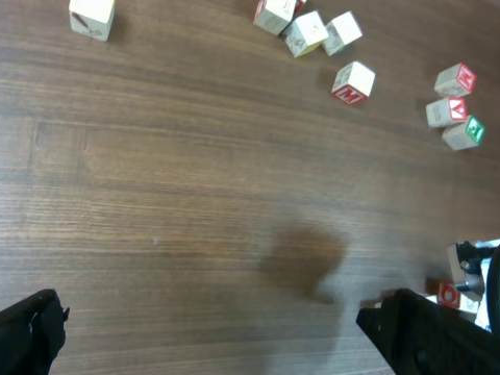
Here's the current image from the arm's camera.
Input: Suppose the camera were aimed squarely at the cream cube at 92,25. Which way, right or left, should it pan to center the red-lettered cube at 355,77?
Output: Right
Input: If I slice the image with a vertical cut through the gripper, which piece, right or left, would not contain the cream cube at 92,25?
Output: Right
